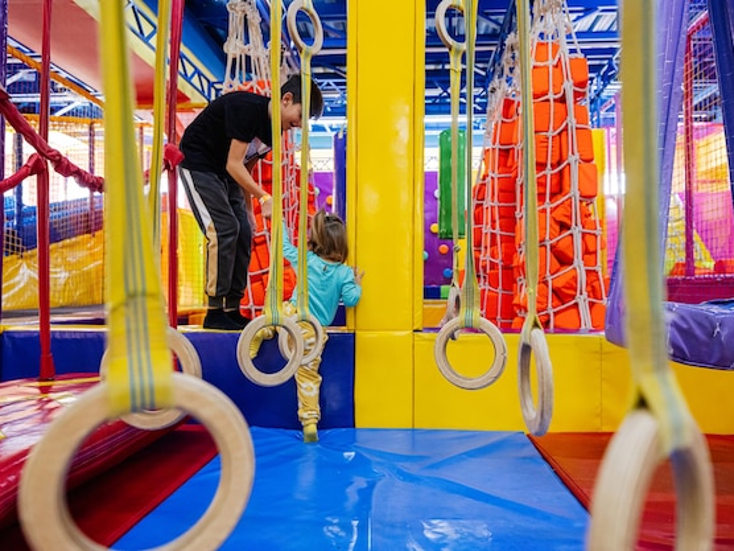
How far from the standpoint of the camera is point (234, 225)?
2.45 m

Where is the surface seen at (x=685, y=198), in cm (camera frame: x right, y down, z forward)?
(170, -41, 305)

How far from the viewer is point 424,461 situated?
5.84 ft

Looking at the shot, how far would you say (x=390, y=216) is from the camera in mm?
2261

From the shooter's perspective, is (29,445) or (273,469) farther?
(273,469)

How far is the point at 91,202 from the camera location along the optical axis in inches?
200

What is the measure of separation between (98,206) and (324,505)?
467 centimetres

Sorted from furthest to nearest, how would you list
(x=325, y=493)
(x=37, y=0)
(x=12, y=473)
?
(x=37, y=0) > (x=325, y=493) > (x=12, y=473)

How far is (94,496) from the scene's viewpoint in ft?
4.91

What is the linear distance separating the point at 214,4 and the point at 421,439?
5.65 m

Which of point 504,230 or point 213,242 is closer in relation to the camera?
point 213,242

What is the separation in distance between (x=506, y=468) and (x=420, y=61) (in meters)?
1.56

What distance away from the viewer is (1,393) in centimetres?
174

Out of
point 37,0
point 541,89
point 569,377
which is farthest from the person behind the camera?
point 37,0

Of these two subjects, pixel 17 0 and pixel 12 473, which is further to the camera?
pixel 17 0

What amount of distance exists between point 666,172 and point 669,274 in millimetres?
2302

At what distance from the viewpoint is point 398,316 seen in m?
2.24

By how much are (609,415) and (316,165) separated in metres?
9.01

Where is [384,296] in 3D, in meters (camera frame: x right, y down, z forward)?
(0.07, 0.08, 2.25)

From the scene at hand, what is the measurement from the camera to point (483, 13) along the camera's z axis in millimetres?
6228

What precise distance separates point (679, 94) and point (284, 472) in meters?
1.55

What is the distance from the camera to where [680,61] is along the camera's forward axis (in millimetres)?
1577

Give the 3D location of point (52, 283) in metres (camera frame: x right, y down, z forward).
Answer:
(-2.69, 0.07, 4.93)
